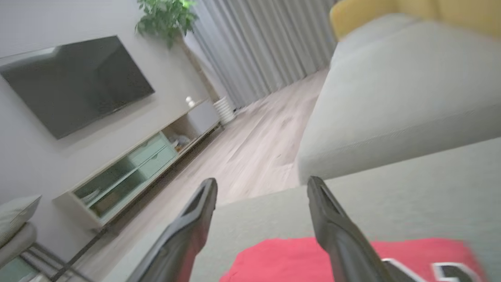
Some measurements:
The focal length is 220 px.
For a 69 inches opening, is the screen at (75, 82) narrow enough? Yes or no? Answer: Yes.
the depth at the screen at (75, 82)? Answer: 2018 millimetres.
